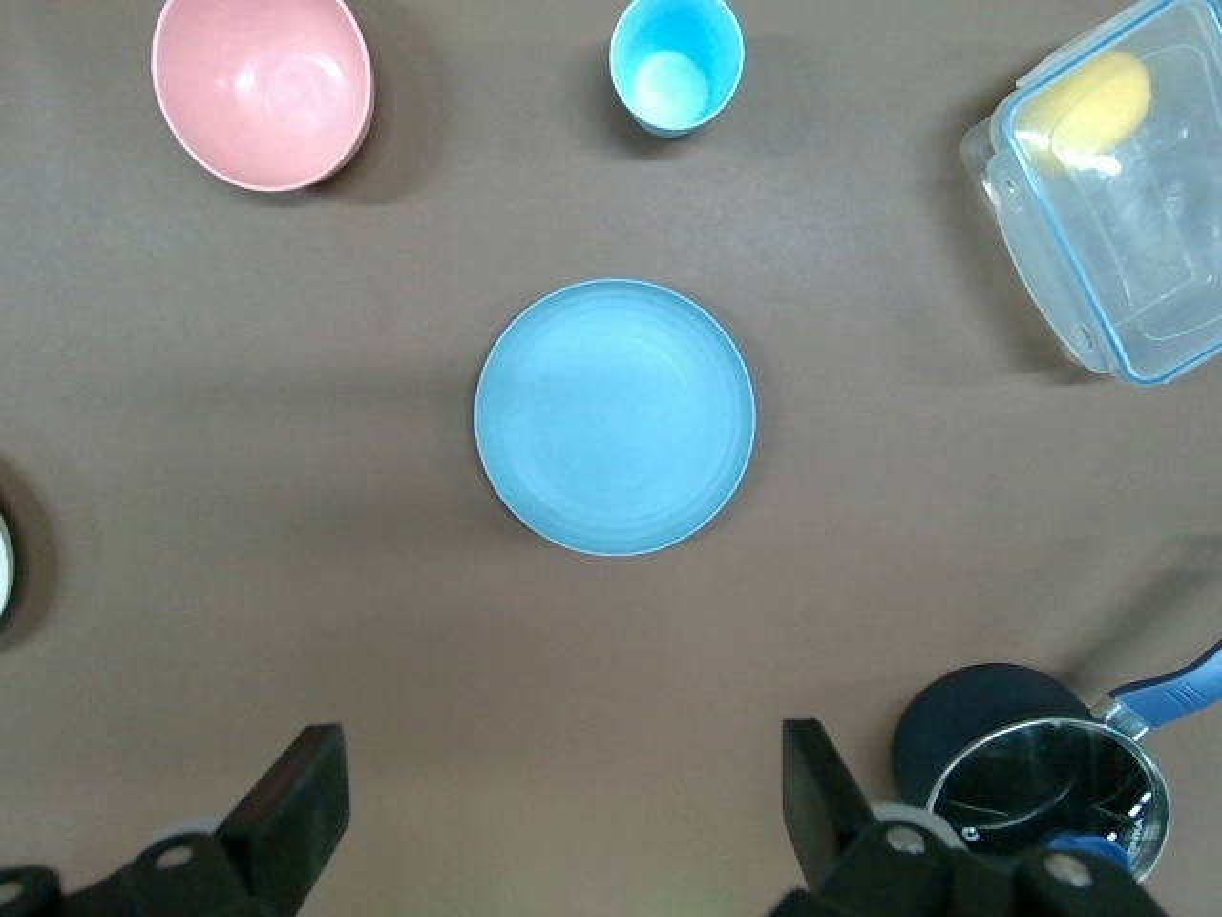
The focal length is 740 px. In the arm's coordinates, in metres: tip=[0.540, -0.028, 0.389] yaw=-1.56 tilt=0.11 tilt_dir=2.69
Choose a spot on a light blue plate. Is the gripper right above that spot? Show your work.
Light blue plate: at (613, 396)
Going straight down, the gripper lands at: (622, 428)
Offset right in the image: about -0.007 m
Offset up in the image: about 0.024 m
Image right, in the arm's axes = (cos(yaw), sin(yaw)) = (cos(-1.56), sin(-1.56)) = (0.011, -1.000)
Image up, in the arm's axes = (-sin(yaw), cos(yaw)) = (1.000, 0.011)
Move = offset right * image right + offset up * image up = -0.007 * (0.011, -1.000) + 0.024 * (1.000, 0.011) = (0.024, 0.007) m
Target = tip + move = (0.540, -0.028) + (0.024, 0.007) = (0.564, -0.021) m
Length of the move = sqrt(0.024^2 + 0.007^2) = 0.025 m
Lined up (within 0.02 m)? 0.025 >= 0.02, so no
